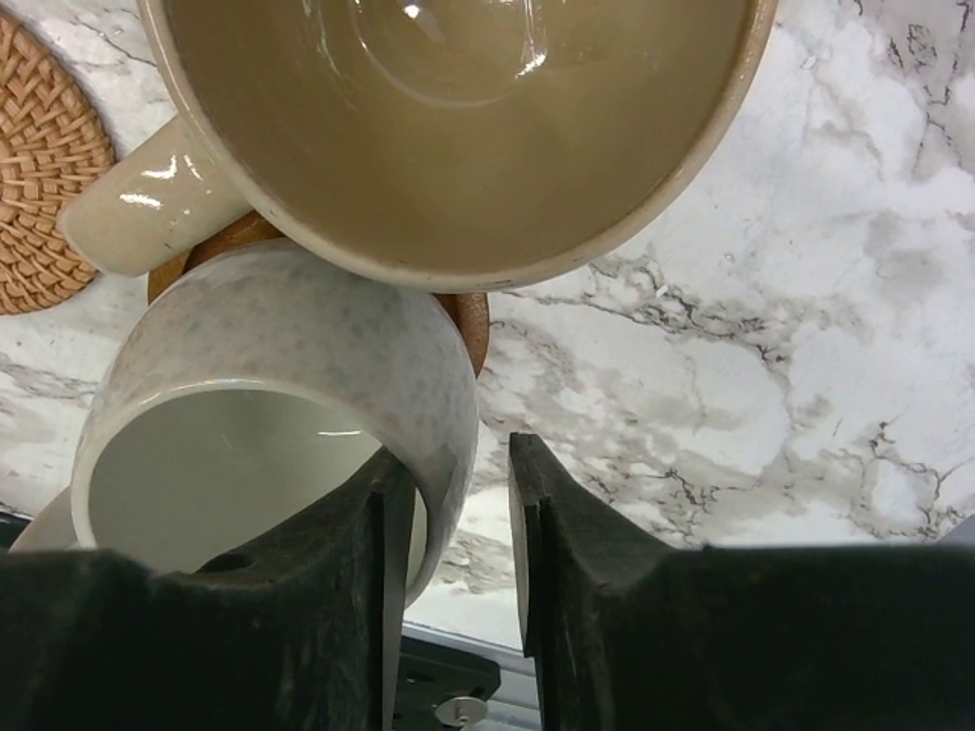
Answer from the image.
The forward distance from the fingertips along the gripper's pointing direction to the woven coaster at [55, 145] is 7.5 cm.
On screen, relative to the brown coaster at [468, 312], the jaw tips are lower.
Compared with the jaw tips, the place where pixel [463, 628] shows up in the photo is lower.
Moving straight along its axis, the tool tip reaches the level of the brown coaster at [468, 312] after 5.7 cm.
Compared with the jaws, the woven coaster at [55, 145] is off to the left.
